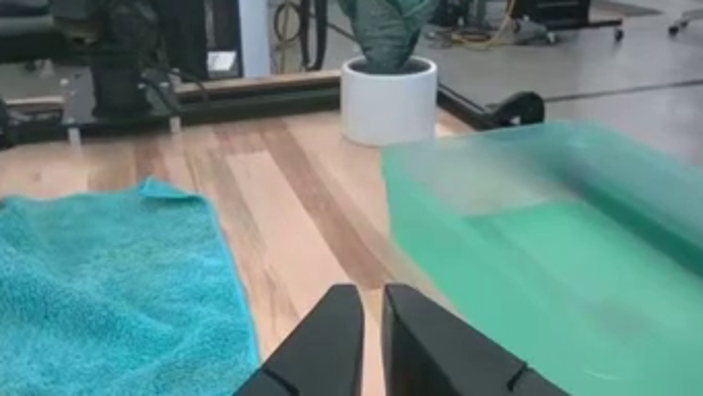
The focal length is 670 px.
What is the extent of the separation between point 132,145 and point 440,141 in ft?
1.08

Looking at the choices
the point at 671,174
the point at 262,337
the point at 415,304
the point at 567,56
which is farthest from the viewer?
the point at 567,56

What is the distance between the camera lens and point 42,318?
0.40 metres

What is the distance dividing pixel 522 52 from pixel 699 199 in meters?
3.43

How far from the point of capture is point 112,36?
2.178 feet

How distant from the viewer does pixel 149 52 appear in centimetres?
68.4

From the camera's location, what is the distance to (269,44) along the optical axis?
5.579ft

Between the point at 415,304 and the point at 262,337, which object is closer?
the point at 415,304

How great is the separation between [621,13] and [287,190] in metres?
4.13

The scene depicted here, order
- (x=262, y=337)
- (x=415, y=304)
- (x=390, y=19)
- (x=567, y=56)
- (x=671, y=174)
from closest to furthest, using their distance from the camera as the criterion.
(x=415, y=304) < (x=262, y=337) < (x=671, y=174) < (x=390, y=19) < (x=567, y=56)

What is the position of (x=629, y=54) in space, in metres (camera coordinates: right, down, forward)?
(1.466, -0.760, 3.631)

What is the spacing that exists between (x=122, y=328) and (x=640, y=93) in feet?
10.26

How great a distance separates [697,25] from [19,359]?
14.984 feet

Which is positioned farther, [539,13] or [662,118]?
[539,13]

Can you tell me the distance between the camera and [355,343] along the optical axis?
8.3cm

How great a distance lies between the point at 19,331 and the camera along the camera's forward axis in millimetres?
391

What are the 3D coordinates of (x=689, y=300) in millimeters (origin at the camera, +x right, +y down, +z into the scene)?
(212, 64, 435)

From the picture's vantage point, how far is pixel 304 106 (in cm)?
75.9

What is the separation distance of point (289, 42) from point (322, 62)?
5.93 inches

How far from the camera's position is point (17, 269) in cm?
42.9

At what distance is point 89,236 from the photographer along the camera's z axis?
50.0 cm

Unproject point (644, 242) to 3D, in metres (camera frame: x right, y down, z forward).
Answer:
(0.209, 0.032, 0.495)

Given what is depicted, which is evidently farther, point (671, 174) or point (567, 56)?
point (567, 56)
